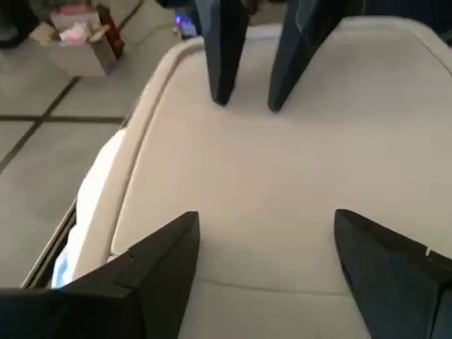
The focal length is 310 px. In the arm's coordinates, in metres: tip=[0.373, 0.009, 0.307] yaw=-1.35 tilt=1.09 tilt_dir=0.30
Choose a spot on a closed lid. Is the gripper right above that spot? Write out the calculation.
Closed lid: pixel (311, 160)
Going straight down, the gripper lands at: (267, 237)
Offset right in the image ≈ 0.021 m
Offset up in the image ≈ 0.035 m
Image right, in the arm's axes = (cos(yaw), sin(yaw)) = (cos(-1.35), sin(-1.35)) = (0.219, -0.976)
Image up, in the arm's axes = (-sin(yaw), cos(yaw)) = (0.976, 0.219)
Move = offset right * image right + offset up * image up = 0.021 * (0.219, -0.976) + 0.035 * (0.976, 0.219) = (0.039, -0.013) m
New position = tip + move = (0.373, 0.009) + (0.039, -0.013) = (0.412, -0.004) m
Distance to move = sqrt(0.039^2 + (-0.013)^2) = 0.041 m
Lined up (within 0.02 m)? 0.041 >= 0.02, so no
